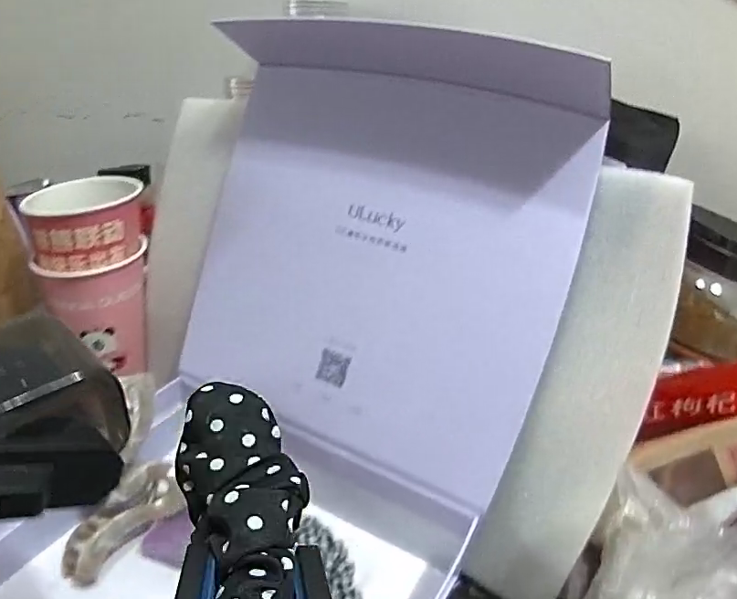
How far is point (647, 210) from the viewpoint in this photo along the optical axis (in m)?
0.252

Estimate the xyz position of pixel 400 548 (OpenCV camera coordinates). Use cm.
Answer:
(2.4, 15.3, 32.7)

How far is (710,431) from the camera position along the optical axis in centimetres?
25.7

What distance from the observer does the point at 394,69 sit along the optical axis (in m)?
0.318

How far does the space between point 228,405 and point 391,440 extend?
196mm

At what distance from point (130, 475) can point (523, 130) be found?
296 millimetres

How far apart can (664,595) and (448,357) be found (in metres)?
0.166

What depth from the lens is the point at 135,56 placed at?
1.821 feet

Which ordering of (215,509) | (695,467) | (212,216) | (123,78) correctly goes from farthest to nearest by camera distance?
(123,78) > (212,216) > (695,467) > (215,509)

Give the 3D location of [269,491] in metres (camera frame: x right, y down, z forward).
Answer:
(-0.021, 0.041, 0.114)

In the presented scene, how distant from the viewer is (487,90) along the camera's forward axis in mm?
303

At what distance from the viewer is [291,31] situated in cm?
30.3

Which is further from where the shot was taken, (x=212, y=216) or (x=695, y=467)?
(x=212, y=216)

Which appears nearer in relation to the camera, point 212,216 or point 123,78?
point 212,216

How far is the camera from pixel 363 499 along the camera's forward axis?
32.9 cm

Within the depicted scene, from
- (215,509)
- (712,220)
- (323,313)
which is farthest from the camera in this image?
(712,220)

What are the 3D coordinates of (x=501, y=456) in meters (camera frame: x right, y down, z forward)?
(0.074, 0.080, 0.289)

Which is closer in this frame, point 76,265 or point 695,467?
point 695,467

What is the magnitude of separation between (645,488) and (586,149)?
170mm

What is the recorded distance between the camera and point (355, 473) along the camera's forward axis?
0.324 meters

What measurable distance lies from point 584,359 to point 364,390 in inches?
4.96

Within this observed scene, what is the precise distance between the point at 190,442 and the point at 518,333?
20.4cm

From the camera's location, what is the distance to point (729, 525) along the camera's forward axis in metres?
0.203
